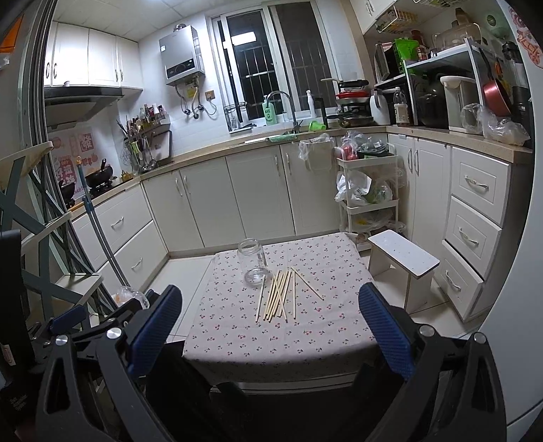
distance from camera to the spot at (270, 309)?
It's roughly 1.8 ft from the lens.
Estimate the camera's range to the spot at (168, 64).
Roughly 4.7 ft from the viewpoint.
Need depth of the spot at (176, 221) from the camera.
It's about 5.4 ft away.
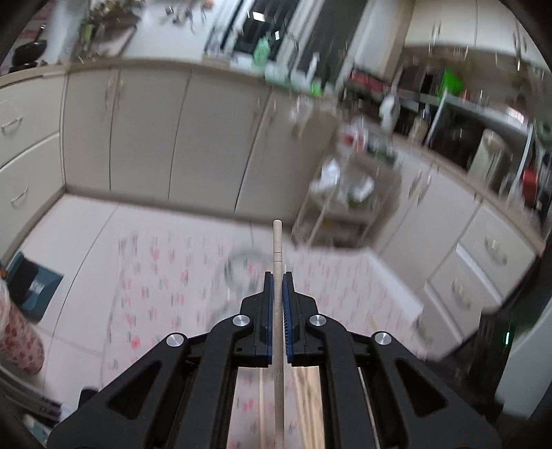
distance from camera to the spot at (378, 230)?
It's roughly 3.6 ft from the lens.
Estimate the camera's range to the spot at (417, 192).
Roughly 2.9 ft from the viewpoint.
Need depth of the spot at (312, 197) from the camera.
It's about 3.5 ft away.
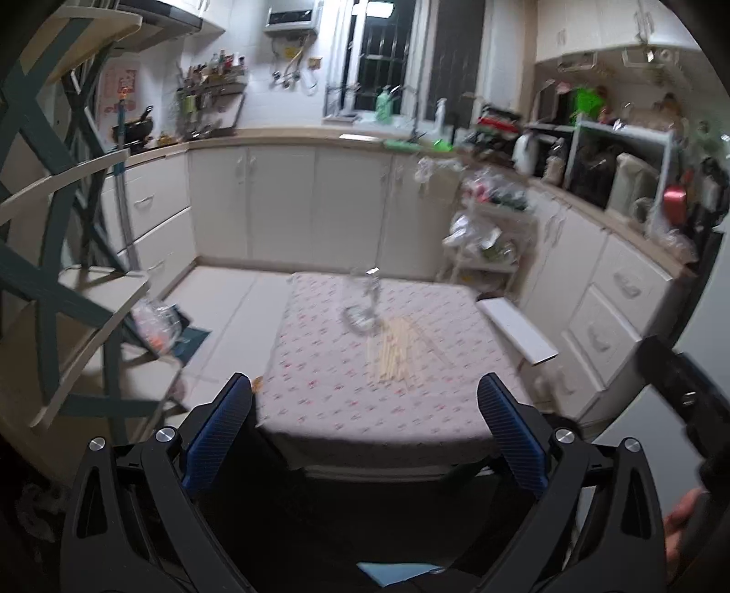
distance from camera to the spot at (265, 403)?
It's roughly 1.4 ft from the lens.
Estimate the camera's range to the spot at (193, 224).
Roughly 4.7 ft from the viewpoint.
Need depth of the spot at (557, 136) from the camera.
It's about 3.7 ft away.
